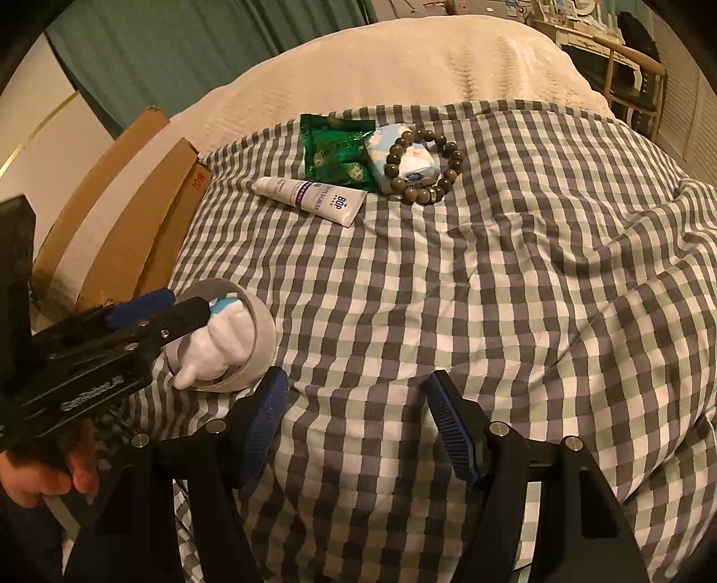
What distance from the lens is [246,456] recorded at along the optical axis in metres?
0.07

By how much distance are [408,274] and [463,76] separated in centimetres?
28.4

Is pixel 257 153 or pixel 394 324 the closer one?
pixel 394 324

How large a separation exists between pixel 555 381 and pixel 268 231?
0.23m

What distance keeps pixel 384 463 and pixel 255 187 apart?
0.26 m

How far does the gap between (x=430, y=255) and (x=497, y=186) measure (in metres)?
0.08

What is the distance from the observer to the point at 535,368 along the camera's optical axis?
116 mm

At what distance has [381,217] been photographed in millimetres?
190

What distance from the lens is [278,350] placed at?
0.520ft

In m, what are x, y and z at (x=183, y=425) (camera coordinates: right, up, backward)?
(-0.128, -0.092, -0.155)

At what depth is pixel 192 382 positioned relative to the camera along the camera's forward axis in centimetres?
13.4

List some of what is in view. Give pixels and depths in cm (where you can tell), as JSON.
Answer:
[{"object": "checked cloth", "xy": [493, 277], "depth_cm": 14.7}, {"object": "bead bracelet", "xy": [426, 163]}, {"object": "small white plush toy", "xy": [219, 345], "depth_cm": 14.1}, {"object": "tape roll", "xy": [260, 332], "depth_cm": 14.9}, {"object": "white tube", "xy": [309, 197], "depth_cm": 20.8}, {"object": "green packet", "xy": [331, 148], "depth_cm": 19.7}]

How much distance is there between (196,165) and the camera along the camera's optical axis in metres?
0.28

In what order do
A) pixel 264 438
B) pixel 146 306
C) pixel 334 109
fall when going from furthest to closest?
pixel 334 109 > pixel 146 306 > pixel 264 438

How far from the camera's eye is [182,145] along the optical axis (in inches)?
9.74

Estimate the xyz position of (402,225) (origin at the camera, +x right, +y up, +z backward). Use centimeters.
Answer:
(3.0, 5.0, -18.2)

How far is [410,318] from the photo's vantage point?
0.15m
